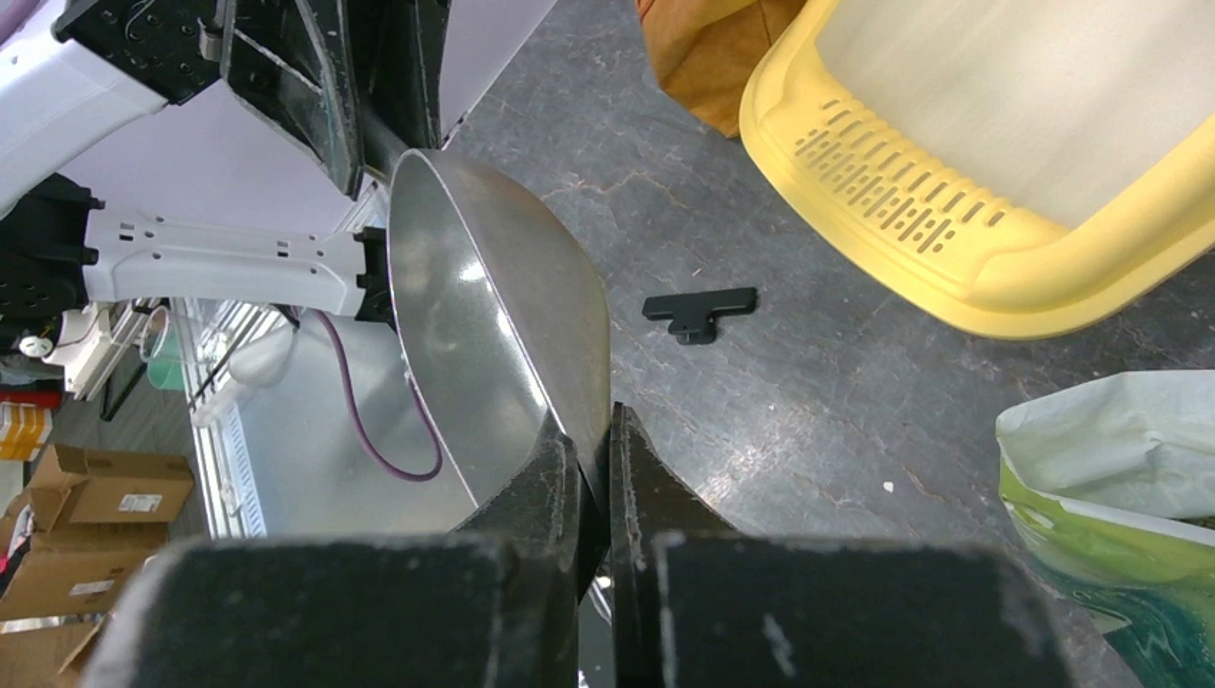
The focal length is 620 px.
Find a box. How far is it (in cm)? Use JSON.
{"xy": [112, 486], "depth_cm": 250.4}
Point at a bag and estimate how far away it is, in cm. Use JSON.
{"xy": [1106, 445], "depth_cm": 20.8}
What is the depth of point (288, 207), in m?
0.824
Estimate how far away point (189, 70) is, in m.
0.322
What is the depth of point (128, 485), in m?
2.548
